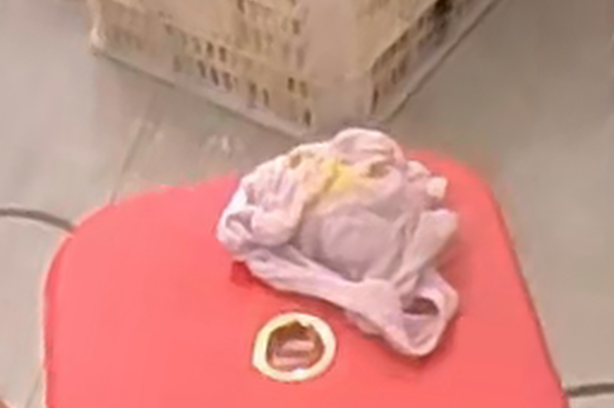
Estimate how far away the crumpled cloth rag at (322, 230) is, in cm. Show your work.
Opposite edges: (229, 198), (456, 314)
Physical span ~ 15.7 cm
Span in pixels = sqrt((456 - 229)**2 + (314 - 198)**2) = 255 px
Focal length ~ 1380 px
Depth = focal length * physical span / span in pixels = 1380 * 15.7 / 255 = 85.0 cm
